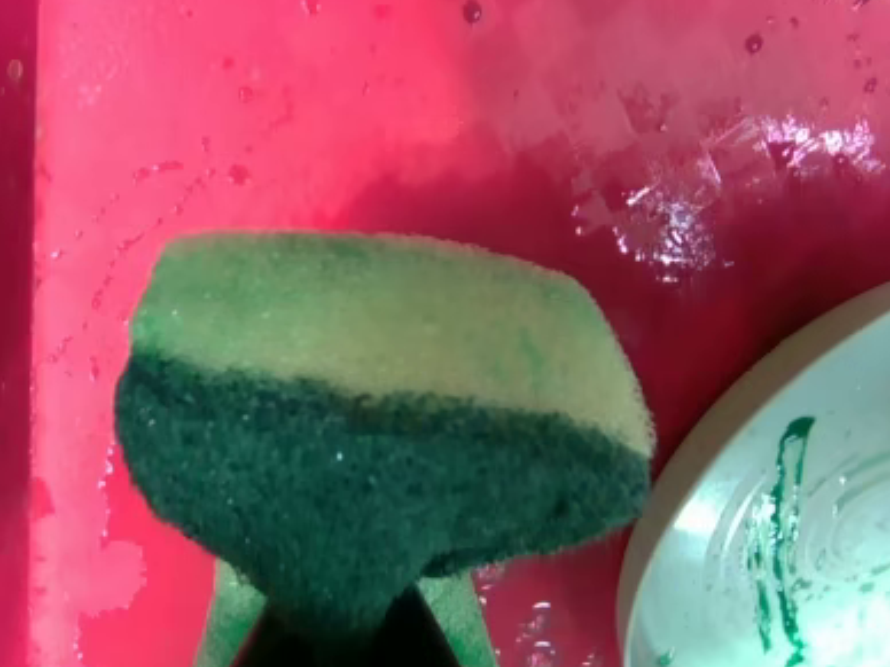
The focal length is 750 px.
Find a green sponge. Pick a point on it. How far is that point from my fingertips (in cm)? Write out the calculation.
Where the fingertips would meet: at (343, 609), depth ~ 9.5 cm
Green sponge: at (381, 416), depth ~ 7.3 cm
Ahead = object depth - fingertip depth = 7.3 - 9.5 = -2.2 cm
Right of the fingertips ~ 0.4 cm
Down from the fingertips ~ -2.7 cm
Distance = sqrt(ahead**2 + right**2 + down**2) = sqrt((-2.2)**2 + 0.4**2 + (-2.7)**2) = 3.5 cm
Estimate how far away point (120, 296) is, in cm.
15.2
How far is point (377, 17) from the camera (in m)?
0.138
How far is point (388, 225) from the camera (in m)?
0.156
